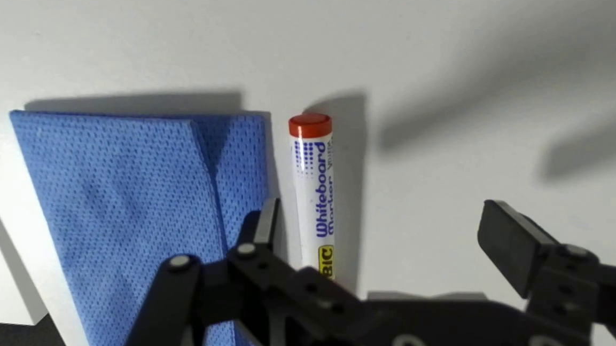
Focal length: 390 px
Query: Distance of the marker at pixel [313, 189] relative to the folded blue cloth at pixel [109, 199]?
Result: 12cm
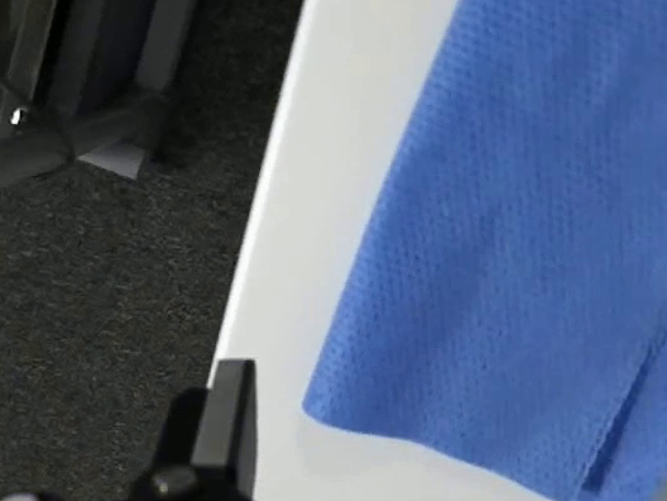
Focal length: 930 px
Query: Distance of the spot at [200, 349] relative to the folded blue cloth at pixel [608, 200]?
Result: 111cm
